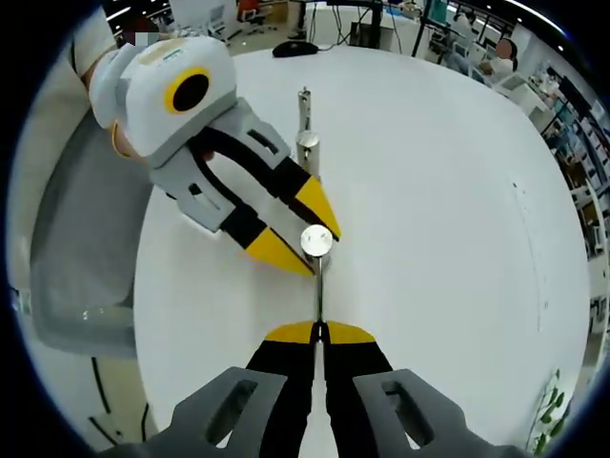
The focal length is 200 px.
What's the distance to the spot at pixel <234, 84> from the camera position in inches? Just the number.
Answer: 3.7
How far off is the spot at pixel <354, 238> from whoever took this picture in inches? Just the number.
Answer: 7.3
how far is the spot at pixel <354, 238> from the spot at pixel <183, 154> in real life
Give it in inches. Just the number.
Answer: 6.2
What's farther from the viewpoint: the spot at pixel <218, 326> or the spot at pixel <461, 191>?
Answer: spot at pixel <461, 191>
Can you tell how far the spot at pixel <193, 305> is from the camera in inches? Just the number.
Answer: 6.4
